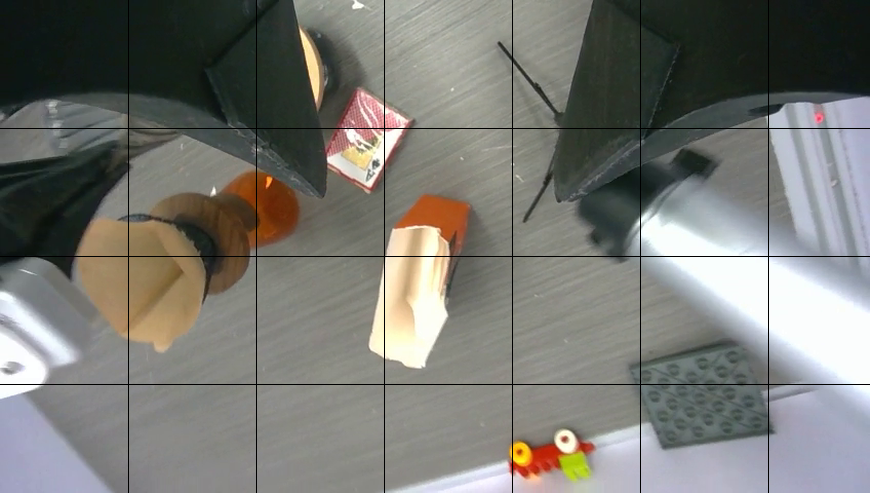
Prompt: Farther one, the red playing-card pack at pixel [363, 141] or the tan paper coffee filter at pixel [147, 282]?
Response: red playing-card pack

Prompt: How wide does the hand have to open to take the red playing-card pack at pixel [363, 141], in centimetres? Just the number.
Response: 6.9

